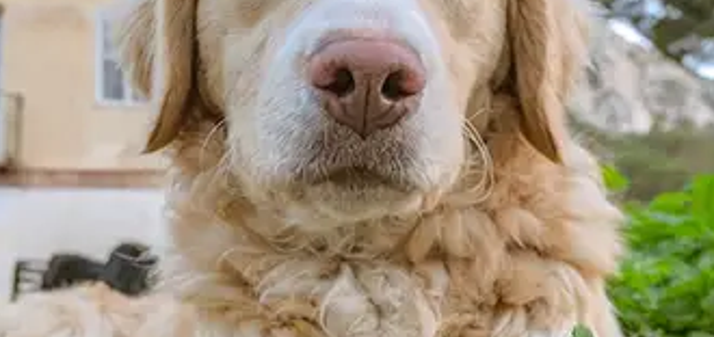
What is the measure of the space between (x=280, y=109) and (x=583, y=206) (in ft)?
2.05

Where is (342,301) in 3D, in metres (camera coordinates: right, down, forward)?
(-0.02, 0.21, 1.62)

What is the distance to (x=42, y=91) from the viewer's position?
12025 mm

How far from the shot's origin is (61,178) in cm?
1210

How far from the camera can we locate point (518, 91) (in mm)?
1869

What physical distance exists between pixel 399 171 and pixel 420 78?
5.6 inches

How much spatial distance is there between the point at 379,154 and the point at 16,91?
37.0 ft

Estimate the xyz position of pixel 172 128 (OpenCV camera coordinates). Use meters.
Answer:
(-0.36, -0.08, 1.91)

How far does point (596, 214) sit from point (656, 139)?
11937 mm

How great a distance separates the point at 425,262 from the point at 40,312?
1177 mm

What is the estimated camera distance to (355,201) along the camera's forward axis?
59.1 inches

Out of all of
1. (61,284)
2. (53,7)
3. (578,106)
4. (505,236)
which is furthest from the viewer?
(53,7)

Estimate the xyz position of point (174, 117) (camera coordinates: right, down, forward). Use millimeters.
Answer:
(-353, -98, 1906)

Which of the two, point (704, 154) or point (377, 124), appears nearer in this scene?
point (377, 124)

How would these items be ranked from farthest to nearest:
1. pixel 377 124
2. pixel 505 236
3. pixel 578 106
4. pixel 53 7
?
pixel 53 7
pixel 578 106
pixel 505 236
pixel 377 124

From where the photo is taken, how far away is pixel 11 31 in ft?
38.9

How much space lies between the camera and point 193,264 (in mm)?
1779

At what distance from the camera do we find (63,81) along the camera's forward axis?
12.1m

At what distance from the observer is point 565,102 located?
192cm

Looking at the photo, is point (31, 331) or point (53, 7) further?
point (53, 7)

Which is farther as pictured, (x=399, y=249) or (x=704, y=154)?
(x=704, y=154)

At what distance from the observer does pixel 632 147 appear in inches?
389

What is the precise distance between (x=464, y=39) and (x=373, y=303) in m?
0.48
